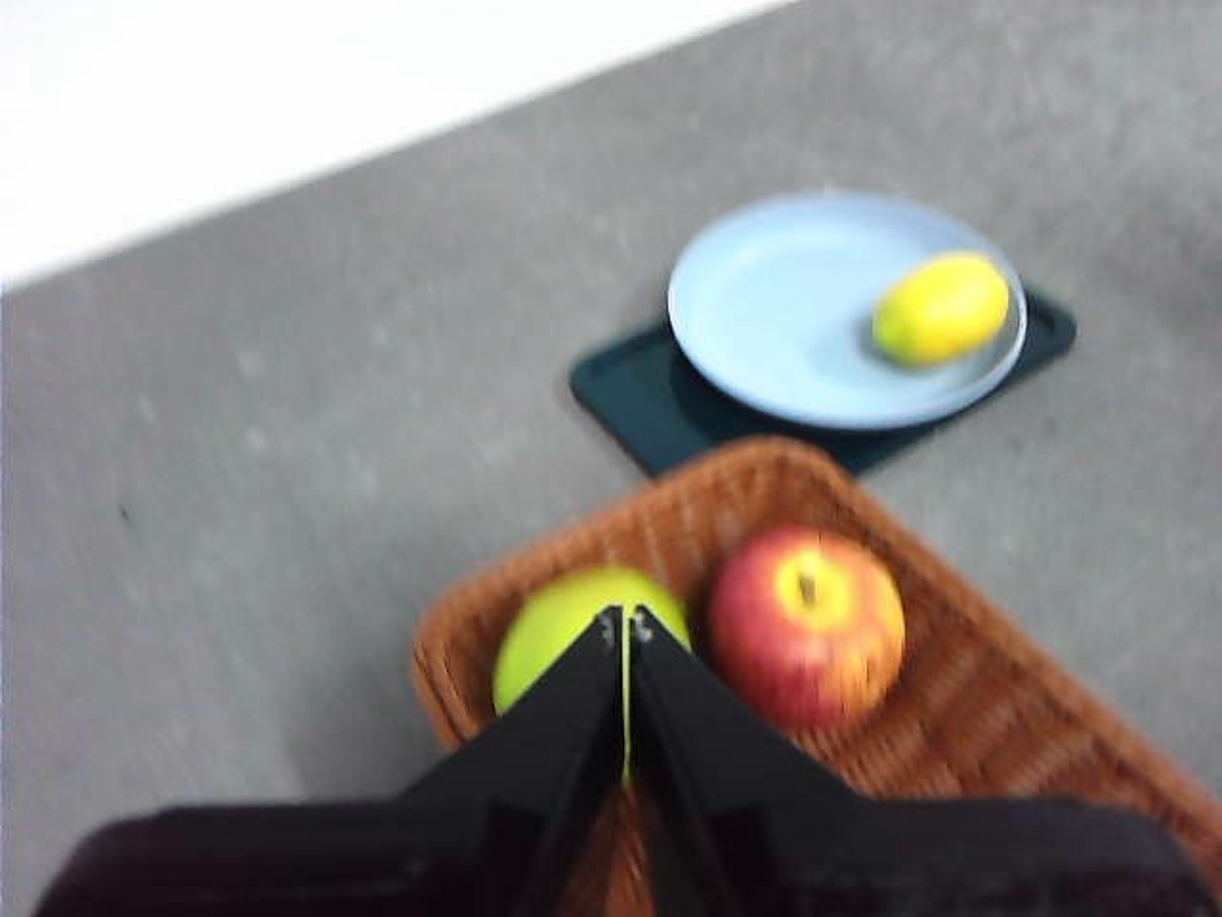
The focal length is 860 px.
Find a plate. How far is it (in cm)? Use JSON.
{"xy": [774, 295], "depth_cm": 54.6}
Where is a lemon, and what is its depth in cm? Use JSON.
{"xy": [948, 306], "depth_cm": 45.8}
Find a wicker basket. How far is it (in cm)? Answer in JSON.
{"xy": [982, 717], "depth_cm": 32.3}
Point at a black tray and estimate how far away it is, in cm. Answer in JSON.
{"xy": [638, 383], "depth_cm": 50.6}
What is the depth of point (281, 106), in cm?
65.2
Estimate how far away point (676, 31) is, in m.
0.81
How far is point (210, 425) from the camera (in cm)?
51.6
